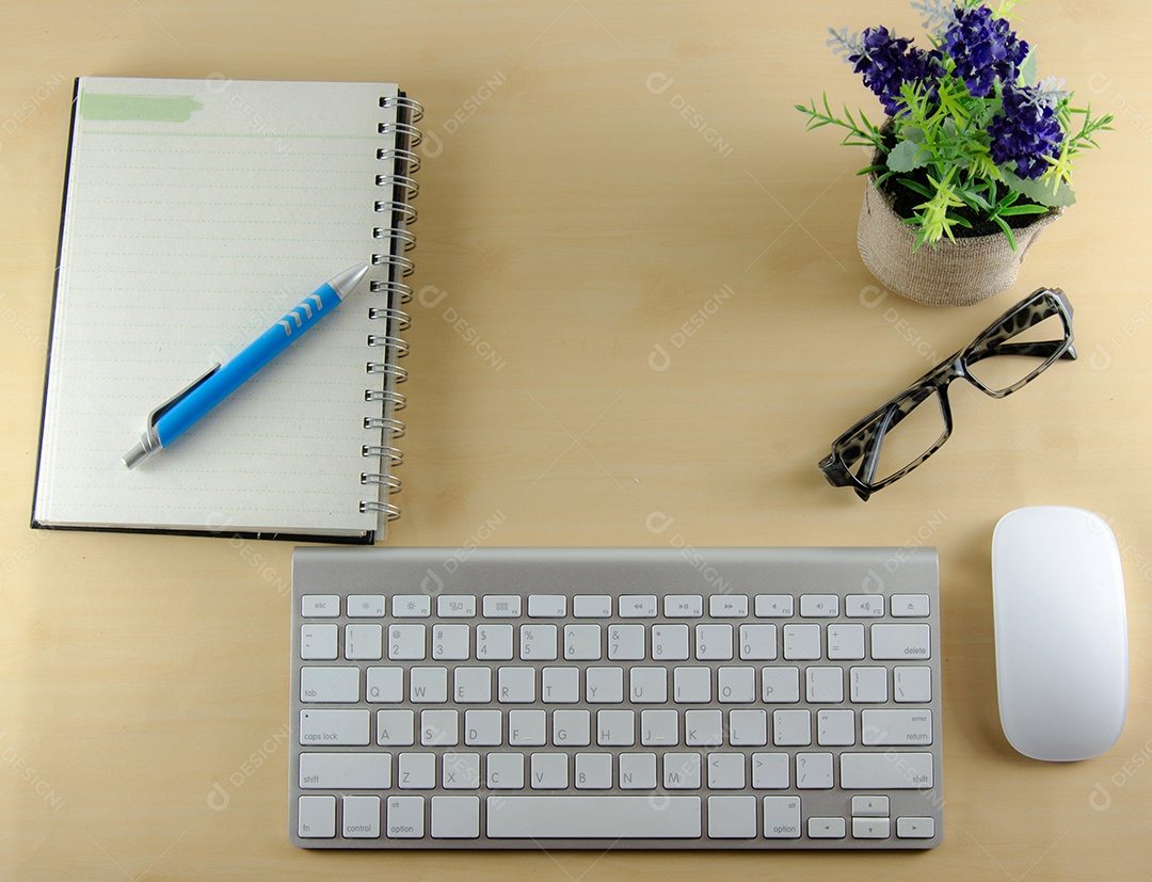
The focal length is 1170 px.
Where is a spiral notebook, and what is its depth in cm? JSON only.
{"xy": [216, 285], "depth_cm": 53.4}
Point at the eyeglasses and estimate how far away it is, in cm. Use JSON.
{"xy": [933, 419], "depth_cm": 54.0}
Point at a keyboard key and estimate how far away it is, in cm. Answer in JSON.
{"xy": [594, 818], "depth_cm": 51.1}
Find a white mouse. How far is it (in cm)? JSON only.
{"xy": [1059, 632], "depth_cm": 50.5}
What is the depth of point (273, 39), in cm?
55.8
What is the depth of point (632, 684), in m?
0.516
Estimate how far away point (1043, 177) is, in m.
0.463
